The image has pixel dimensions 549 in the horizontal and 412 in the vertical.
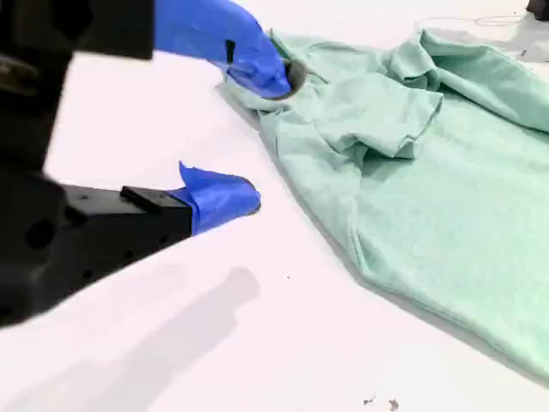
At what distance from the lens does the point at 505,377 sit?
12.7cm

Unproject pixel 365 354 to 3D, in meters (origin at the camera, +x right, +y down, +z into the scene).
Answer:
(0.026, 0.061, 0.134)

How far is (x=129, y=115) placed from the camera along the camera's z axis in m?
0.299

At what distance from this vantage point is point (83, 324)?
0.146m

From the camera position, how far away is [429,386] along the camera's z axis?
12.5cm

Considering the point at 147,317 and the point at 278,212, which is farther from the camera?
the point at 278,212

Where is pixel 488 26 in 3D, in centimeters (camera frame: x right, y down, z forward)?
(25.3, -24.7, 49.2)

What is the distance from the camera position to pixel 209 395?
0.124 metres

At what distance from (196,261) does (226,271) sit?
17 mm

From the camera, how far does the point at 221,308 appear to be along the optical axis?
150 millimetres

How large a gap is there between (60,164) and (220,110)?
0.405 feet

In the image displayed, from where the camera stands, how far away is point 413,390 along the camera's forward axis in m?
0.124

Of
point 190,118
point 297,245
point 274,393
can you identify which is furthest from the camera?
point 190,118

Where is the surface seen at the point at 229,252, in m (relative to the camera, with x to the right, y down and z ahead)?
(-0.030, 0.028, 0.174)

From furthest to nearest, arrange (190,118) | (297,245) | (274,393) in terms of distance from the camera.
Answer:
(190,118), (297,245), (274,393)

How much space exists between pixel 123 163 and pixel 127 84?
155 millimetres

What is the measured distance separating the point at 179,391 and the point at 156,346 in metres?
0.021

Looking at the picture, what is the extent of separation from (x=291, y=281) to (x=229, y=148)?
5.16 inches

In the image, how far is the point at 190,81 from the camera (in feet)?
1.183

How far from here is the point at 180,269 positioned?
0.167 metres

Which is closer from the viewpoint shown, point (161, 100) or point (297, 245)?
point (297, 245)

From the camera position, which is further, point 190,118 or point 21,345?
point 190,118

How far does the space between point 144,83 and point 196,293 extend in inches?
10.90
